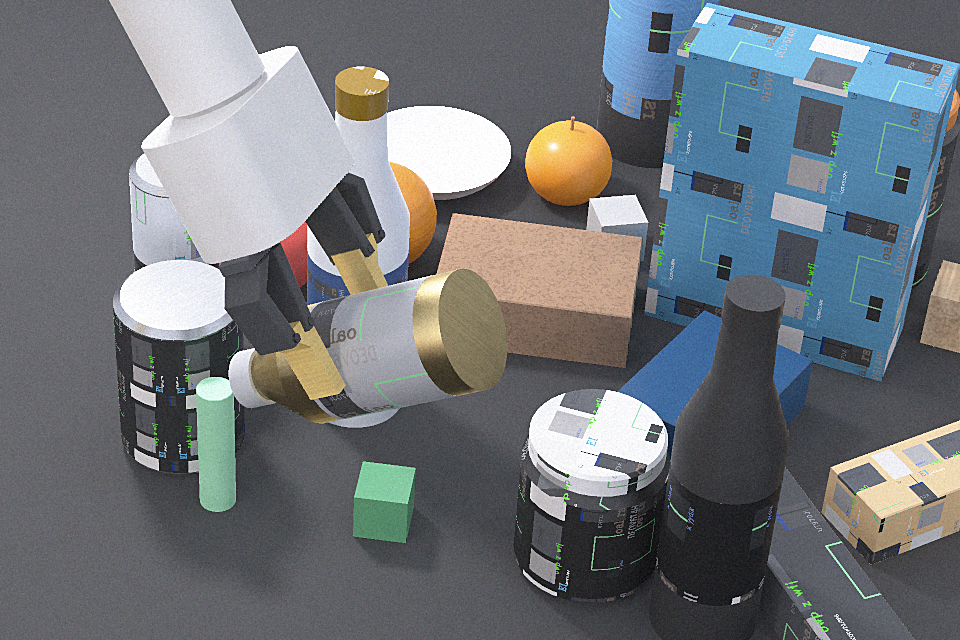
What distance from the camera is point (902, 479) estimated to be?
1.291 meters

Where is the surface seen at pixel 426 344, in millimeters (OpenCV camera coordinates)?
(-25, 12, 1048)

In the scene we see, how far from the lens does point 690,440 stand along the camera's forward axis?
114.8 centimetres

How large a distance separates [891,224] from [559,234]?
0.225m

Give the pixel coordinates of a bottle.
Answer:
(724, 478)

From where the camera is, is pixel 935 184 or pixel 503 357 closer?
pixel 503 357

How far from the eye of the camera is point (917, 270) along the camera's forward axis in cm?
148.2

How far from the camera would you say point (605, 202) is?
1504 mm

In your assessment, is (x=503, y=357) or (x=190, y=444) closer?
(x=503, y=357)

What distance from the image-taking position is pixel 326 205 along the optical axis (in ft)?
3.601

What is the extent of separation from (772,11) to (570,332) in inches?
19.20

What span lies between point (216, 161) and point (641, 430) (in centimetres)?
32.5

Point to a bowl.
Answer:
(447, 148)

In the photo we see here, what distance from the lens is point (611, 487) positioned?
119.5 centimetres

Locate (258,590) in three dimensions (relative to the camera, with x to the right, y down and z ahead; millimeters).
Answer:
(-124, 152, 1247)

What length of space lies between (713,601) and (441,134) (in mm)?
516

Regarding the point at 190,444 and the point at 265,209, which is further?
the point at 190,444

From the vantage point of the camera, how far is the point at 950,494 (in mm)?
1286

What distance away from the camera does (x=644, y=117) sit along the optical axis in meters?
1.571
